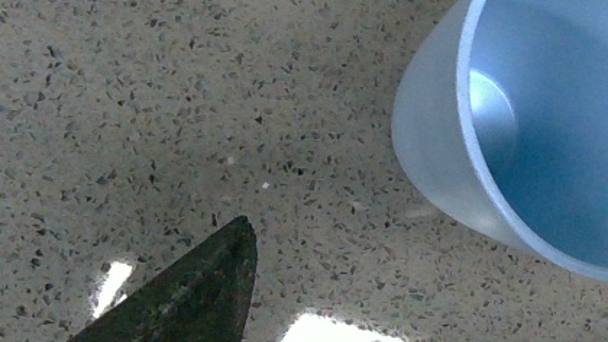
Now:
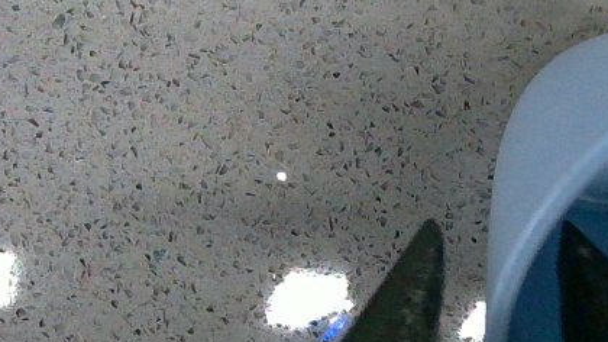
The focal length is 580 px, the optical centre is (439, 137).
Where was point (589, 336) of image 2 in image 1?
on the gripper
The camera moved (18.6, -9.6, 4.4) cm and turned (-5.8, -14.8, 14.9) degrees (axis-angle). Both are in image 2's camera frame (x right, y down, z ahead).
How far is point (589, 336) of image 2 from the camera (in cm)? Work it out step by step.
In image 1: it moves with the camera, so can't triangulate
Depth by eye ≈ 8.1 cm
